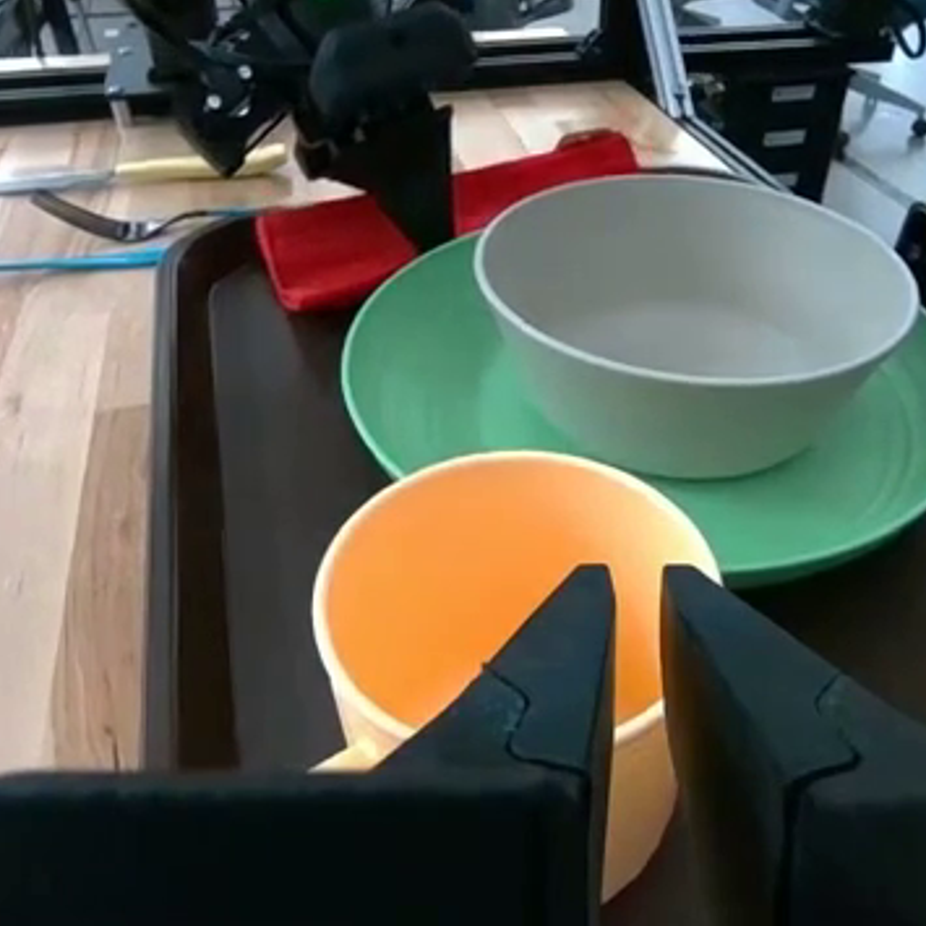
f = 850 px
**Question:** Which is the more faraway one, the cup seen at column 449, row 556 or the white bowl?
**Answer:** the white bowl

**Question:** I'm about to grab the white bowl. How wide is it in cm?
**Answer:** 15.1 centimeters

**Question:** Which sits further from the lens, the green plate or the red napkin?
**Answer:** the red napkin

